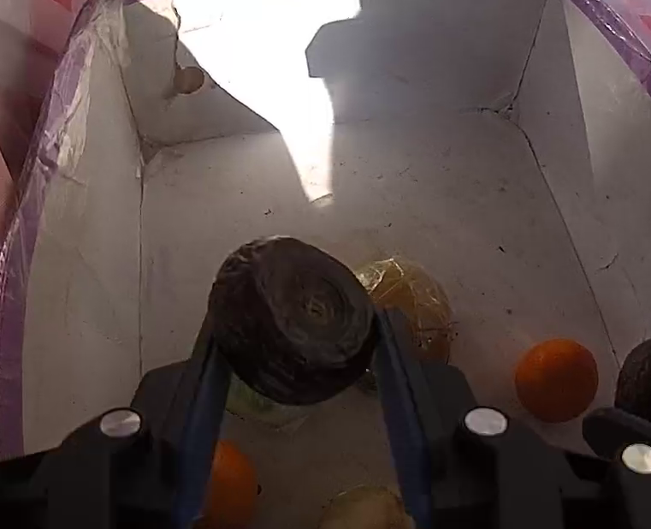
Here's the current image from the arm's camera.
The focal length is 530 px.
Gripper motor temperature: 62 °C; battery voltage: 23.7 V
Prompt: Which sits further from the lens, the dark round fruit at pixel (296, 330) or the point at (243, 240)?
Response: The point at (243, 240)

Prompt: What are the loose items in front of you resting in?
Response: A white-lined box

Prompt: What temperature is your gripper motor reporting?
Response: My gripper motor is reporting 62 °C.

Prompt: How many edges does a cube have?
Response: A cube has 12 edges.

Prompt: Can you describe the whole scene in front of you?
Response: Your gripper is holding a dark, roundish object above the inside of a pale box with purple edging. Orange fruit and some pale, yellowish round items lie on the bottom, and another dark item is partly visible at the right. A bright patch of sunlight falls across the far wall and floor of the box.

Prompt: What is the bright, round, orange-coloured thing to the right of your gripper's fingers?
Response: An orange or similar citrus fruit

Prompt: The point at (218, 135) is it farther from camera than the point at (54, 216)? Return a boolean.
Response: True

